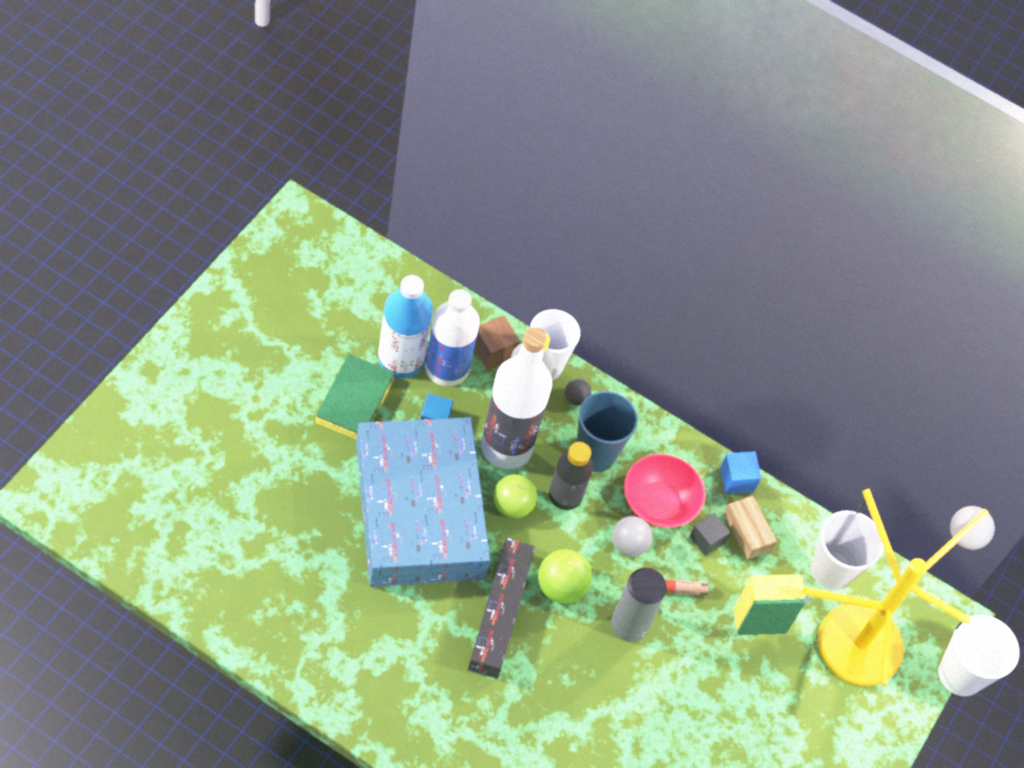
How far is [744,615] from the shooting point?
8.310 feet

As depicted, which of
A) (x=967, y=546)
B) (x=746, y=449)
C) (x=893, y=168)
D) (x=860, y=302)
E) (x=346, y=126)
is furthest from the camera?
(x=346, y=126)

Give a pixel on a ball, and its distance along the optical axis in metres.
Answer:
(976, 532), 2.480 metres

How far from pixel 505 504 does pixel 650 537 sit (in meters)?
0.207

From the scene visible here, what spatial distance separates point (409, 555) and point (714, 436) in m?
1.021

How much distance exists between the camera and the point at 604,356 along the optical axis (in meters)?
3.448

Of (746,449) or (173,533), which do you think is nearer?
(173,533)

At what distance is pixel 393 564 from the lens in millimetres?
2547

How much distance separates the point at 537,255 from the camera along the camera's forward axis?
333.4cm

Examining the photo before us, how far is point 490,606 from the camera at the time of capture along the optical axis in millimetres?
2563

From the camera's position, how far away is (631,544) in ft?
8.615

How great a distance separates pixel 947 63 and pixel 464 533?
199.0 centimetres

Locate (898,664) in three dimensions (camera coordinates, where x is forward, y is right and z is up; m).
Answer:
(2.622, 0.534, -0.387)

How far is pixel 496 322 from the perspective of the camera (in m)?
2.777

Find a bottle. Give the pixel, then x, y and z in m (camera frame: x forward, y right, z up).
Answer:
(452, 340), at (2.661, -0.083, 0.061)

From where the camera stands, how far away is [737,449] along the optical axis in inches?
134.77

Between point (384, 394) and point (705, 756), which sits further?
point (384, 394)

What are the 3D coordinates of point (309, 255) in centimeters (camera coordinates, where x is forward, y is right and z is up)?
(285.4, -30.4, 19.3)

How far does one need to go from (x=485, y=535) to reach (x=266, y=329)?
473mm
